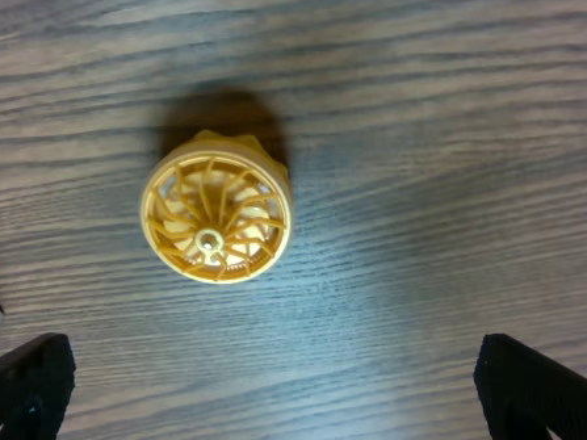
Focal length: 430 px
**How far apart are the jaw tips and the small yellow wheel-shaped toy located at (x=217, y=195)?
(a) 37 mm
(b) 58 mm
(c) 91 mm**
b

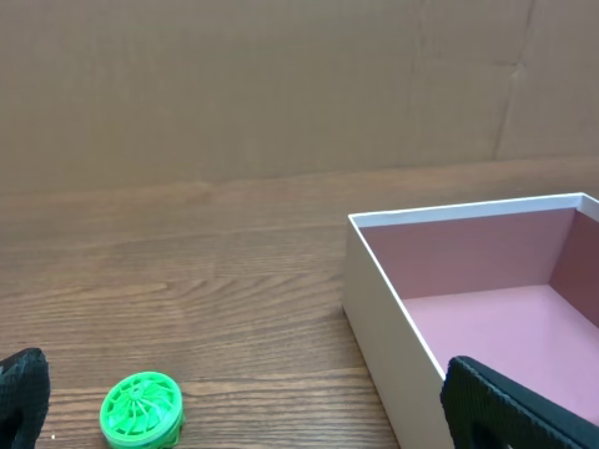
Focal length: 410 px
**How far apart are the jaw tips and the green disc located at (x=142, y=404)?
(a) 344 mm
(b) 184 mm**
b

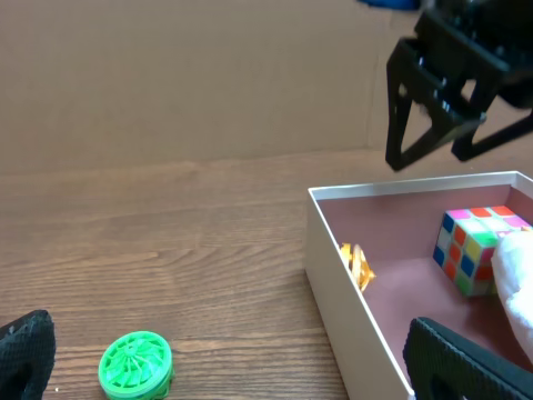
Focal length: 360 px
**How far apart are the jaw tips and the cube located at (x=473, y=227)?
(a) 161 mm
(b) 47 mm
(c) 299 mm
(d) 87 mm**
c

